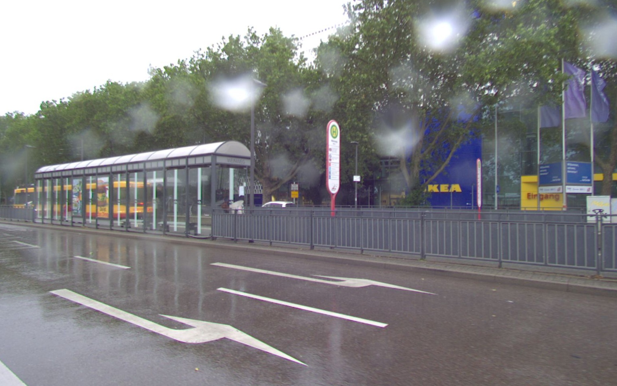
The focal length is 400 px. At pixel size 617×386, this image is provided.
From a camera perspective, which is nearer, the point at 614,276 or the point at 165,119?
the point at 614,276

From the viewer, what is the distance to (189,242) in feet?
40.0

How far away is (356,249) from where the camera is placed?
9019 millimetres

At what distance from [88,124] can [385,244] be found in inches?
2237

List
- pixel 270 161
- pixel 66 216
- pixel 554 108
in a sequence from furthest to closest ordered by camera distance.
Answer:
pixel 270 161 → pixel 554 108 → pixel 66 216

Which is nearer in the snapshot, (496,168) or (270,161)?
(496,168)

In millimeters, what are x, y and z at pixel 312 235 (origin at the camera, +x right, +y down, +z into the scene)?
(104, 1008, 9699)

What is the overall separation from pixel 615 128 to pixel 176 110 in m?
36.9

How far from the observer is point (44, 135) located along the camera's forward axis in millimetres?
58977

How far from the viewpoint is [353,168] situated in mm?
46645

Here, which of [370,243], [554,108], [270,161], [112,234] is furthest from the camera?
[270,161]

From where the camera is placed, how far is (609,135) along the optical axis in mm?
35206

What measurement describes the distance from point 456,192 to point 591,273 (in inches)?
2077

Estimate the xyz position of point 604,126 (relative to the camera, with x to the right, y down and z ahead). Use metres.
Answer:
(24.99, -5.49, 34.72)

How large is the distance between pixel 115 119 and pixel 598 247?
5805 cm

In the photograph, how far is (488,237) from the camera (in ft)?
24.1

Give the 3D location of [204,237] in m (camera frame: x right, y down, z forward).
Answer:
(-3.61, 1.48, 13.69)

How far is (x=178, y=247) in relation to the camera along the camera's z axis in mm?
11853

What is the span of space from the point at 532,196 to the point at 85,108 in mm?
59632

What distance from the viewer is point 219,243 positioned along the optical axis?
1163cm

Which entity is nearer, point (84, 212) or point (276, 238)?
point (276, 238)

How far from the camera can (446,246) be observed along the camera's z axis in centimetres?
785

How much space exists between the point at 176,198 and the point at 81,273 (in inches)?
337
